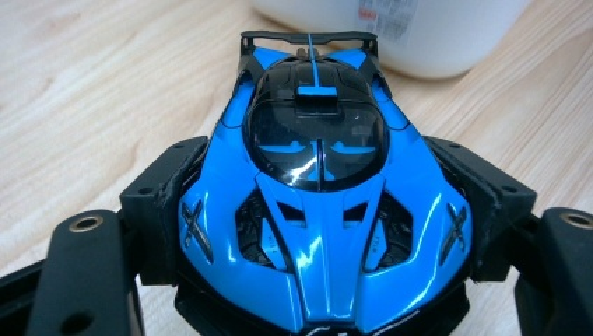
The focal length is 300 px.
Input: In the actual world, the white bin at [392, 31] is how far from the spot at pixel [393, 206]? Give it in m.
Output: 0.120
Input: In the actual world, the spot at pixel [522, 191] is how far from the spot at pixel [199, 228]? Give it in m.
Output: 0.078
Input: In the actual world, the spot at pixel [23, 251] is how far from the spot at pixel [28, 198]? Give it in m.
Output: 0.029
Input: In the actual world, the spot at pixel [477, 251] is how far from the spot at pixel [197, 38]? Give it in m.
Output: 0.212
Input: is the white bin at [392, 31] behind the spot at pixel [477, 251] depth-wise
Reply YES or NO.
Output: YES
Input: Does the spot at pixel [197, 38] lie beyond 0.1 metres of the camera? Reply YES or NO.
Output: YES
